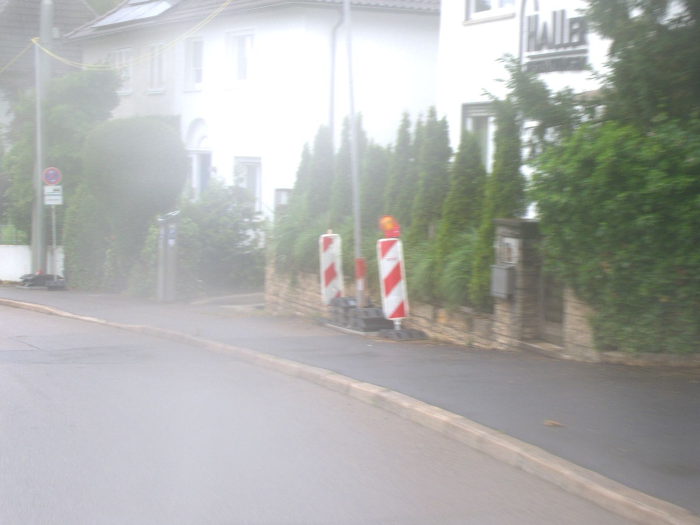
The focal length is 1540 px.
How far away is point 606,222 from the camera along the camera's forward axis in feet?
48.1

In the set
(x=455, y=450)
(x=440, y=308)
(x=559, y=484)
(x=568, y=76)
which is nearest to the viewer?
(x=559, y=484)

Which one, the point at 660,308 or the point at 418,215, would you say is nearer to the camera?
the point at 660,308

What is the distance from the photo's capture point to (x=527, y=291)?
1679cm

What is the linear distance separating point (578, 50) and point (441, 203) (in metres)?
3.98

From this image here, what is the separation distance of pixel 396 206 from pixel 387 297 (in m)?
1.39

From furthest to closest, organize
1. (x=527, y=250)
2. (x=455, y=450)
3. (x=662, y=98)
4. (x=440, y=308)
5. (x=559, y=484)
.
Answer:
1. (x=440, y=308)
2. (x=527, y=250)
3. (x=662, y=98)
4. (x=455, y=450)
5. (x=559, y=484)

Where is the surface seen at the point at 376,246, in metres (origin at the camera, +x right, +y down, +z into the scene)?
(0.37, -0.23, 21.66)

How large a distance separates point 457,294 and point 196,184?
14984 mm

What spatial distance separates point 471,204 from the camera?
61.3ft

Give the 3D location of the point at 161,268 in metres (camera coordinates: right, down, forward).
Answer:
(-3.78, 0.12, 30.95)

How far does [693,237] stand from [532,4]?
523 inches

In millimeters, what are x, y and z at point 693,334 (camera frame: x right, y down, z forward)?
(3219, 668, 14445)

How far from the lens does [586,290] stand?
50.2 feet

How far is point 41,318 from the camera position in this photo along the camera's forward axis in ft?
102

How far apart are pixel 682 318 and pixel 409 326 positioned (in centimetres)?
572

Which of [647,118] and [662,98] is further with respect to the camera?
[647,118]

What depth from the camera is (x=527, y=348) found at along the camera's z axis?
16.8m

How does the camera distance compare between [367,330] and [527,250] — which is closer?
[527,250]

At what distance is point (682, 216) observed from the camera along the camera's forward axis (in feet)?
46.2

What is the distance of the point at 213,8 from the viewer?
129 feet

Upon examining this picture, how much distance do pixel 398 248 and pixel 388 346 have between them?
1253 millimetres

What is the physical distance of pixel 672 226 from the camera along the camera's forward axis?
561 inches
